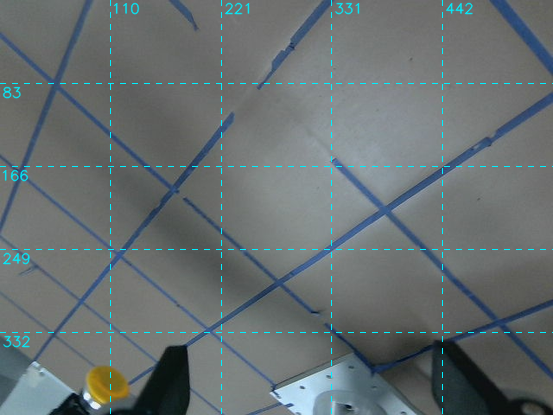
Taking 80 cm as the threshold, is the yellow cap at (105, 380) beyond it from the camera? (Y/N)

N

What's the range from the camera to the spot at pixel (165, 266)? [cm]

77.6 cm

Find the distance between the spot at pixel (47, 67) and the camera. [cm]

61.2 cm

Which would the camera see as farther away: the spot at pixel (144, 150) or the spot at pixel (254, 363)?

the spot at pixel (254, 363)

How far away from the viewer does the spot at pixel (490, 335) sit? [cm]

60.9 cm

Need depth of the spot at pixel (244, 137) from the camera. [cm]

56.6 cm

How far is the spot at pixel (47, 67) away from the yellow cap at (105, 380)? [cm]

46.7 cm

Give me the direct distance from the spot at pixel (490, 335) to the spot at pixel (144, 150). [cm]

60.6 cm

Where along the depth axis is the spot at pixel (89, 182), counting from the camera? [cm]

71.9 cm

